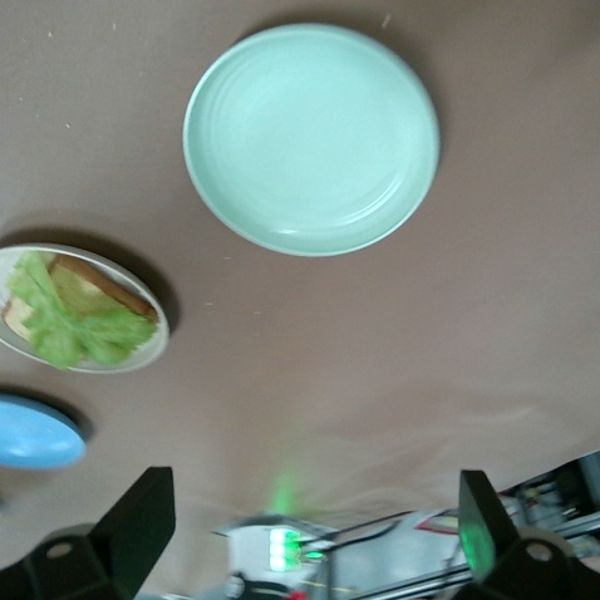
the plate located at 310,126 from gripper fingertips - 30.2 centimeters
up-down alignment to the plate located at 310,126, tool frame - 17.4 centimeters up
